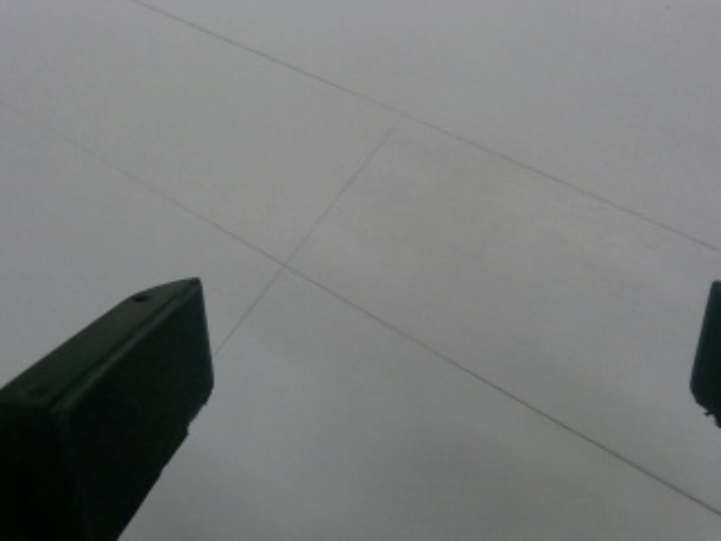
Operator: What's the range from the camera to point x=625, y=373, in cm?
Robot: around 16.9 centimeters
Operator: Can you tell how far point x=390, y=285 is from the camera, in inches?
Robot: around 7.7 inches
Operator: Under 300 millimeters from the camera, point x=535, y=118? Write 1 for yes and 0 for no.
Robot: 1
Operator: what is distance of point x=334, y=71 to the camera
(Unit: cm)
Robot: around 25.2 centimeters
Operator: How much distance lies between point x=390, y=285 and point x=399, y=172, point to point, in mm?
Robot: around 55 millimeters
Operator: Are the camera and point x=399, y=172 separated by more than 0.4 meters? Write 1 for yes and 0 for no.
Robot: 0
